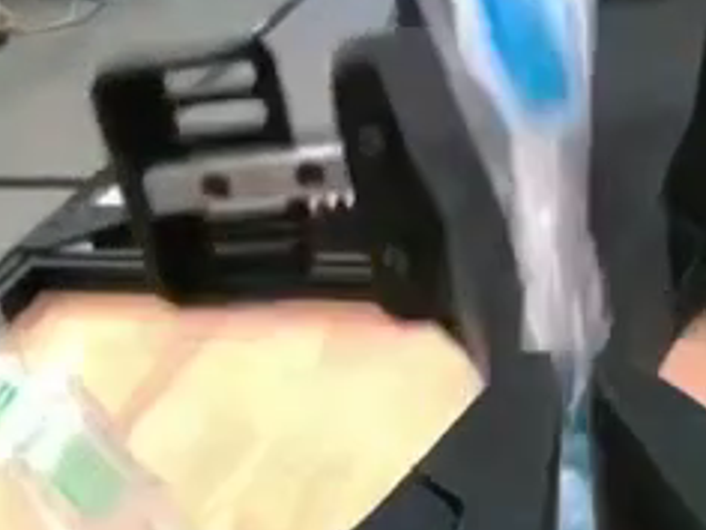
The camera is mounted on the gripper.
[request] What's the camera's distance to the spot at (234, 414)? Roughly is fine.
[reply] 52 cm
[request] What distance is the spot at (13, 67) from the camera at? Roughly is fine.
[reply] 374 cm
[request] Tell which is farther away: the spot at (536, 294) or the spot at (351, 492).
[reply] the spot at (351, 492)
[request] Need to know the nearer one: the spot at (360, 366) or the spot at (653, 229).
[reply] the spot at (653, 229)
